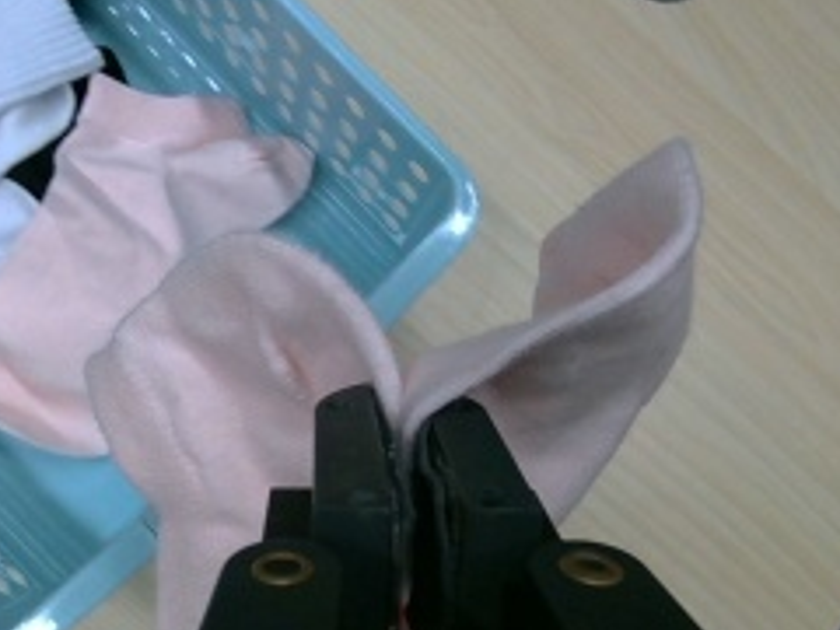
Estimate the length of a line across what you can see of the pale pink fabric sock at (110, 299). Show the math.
Actual span ≈ 15.1 cm
Edges: (35, 441), (217, 98)
Apparent span = √((217 - 35)² + (441 - 98)²) = 388 px
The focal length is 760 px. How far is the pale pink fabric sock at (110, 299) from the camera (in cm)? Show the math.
Distance = focal length · actual span / apparent span = 760 · 15.1 / 388 = 29.6 cm
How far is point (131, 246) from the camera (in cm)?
27.2
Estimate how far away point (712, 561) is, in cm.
31.6
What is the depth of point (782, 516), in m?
0.320
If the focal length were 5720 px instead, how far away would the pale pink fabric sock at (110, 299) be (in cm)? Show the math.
Distance = focal length · actual span / apparent span = 5720 · 15.1 / 388 = 222.6 cm
